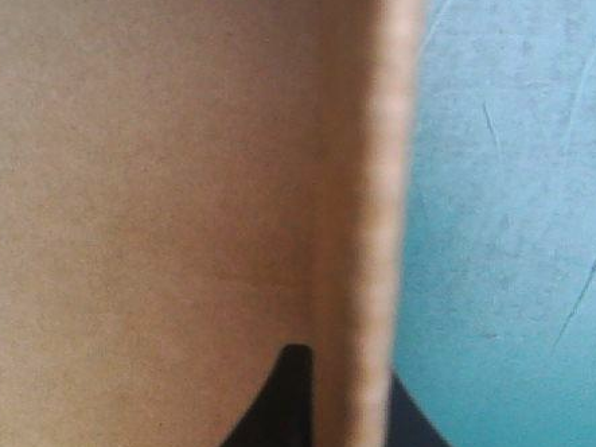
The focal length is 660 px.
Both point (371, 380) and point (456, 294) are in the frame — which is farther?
point (456, 294)

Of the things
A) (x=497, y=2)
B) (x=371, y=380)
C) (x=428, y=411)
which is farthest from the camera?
(x=428, y=411)

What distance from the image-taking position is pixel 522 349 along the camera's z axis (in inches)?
8.01

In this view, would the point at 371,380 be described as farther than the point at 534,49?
No

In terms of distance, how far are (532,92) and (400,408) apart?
0.12 metres

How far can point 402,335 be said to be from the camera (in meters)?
0.20

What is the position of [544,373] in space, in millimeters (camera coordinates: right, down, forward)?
(76, 46, 205)

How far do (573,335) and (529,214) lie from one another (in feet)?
0.13

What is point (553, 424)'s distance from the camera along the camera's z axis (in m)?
0.21

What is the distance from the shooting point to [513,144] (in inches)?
7.56

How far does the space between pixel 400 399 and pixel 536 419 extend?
131 mm

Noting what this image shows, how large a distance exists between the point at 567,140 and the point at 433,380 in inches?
3.26

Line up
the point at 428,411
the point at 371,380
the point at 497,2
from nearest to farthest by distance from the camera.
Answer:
the point at 371,380
the point at 497,2
the point at 428,411

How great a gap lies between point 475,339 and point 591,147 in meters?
0.07

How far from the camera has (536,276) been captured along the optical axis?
0.20m

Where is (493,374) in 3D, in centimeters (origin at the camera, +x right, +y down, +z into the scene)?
(6.1, 4.7, 20.6)

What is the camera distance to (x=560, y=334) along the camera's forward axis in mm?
202

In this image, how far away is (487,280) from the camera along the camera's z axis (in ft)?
0.66

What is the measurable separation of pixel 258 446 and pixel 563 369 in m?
0.15

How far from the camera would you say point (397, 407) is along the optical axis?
0.312 ft

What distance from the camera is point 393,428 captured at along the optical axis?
8.9cm

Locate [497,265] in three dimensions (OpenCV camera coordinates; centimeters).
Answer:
(6.0, 1.3, 19.9)
